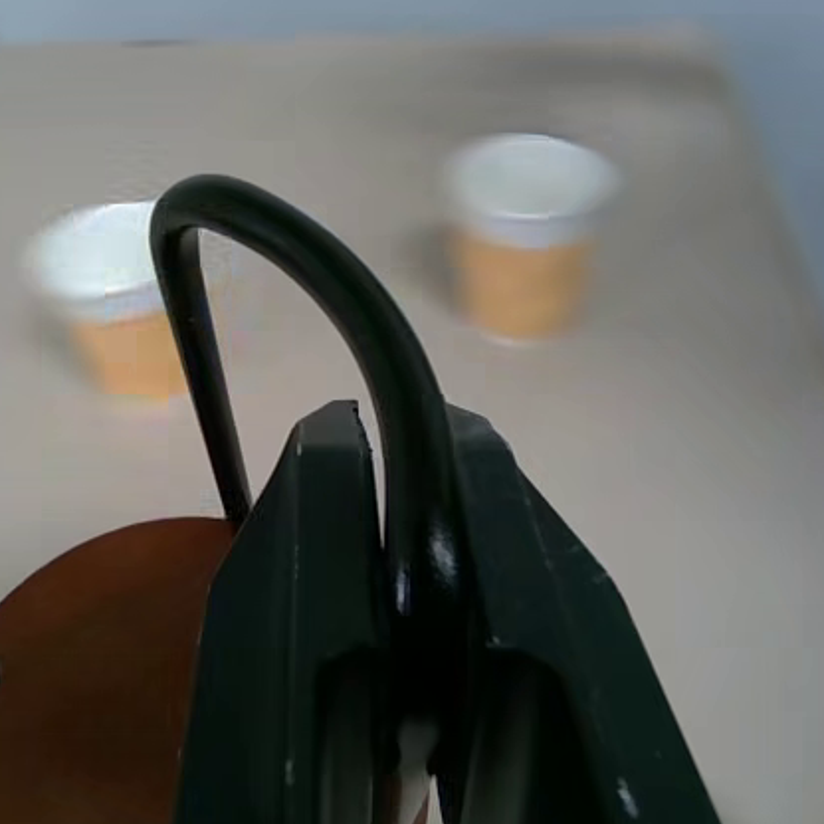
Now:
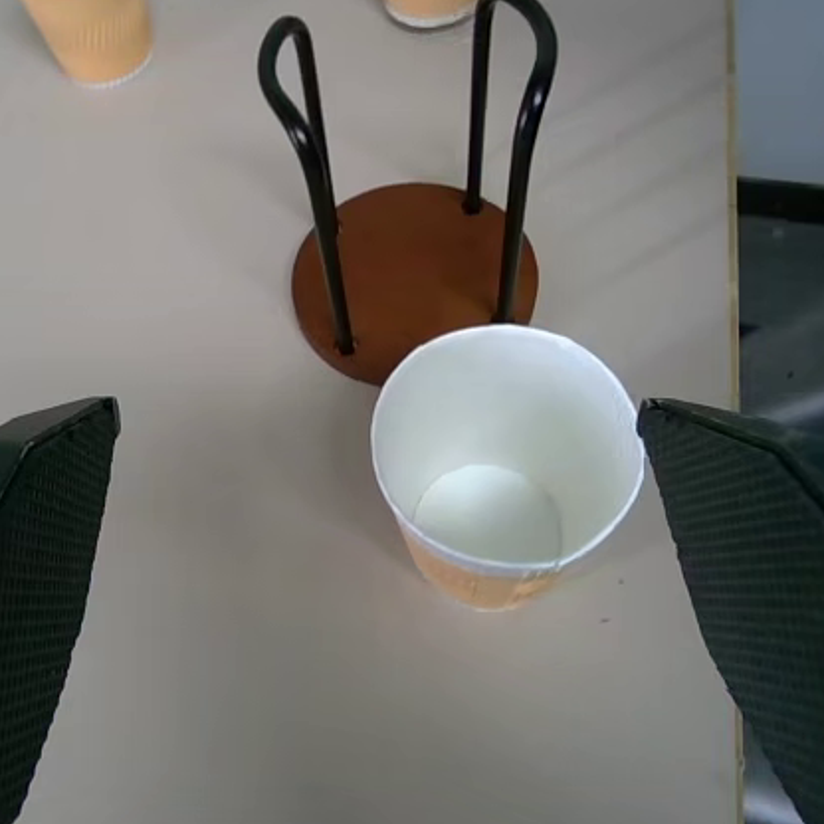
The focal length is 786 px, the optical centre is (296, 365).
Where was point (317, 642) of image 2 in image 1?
out of view
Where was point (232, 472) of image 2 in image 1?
out of view
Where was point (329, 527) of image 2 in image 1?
out of view
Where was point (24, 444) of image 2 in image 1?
on the gripper
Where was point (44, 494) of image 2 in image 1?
on the gripper
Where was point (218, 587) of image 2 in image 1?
out of view
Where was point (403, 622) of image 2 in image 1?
out of view
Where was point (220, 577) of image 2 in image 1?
out of view
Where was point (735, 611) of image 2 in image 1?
on the gripper
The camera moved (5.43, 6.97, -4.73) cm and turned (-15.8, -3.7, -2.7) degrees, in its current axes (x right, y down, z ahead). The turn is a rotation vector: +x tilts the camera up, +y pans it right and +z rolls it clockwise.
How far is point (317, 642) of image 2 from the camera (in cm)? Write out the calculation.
Same point in image 1: out of view, so can't triangulate
Depth: about 27.5 cm
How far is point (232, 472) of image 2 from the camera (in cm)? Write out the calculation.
Same point in image 1: out of view, so can't triangulate
Depth: about 31.4 cm
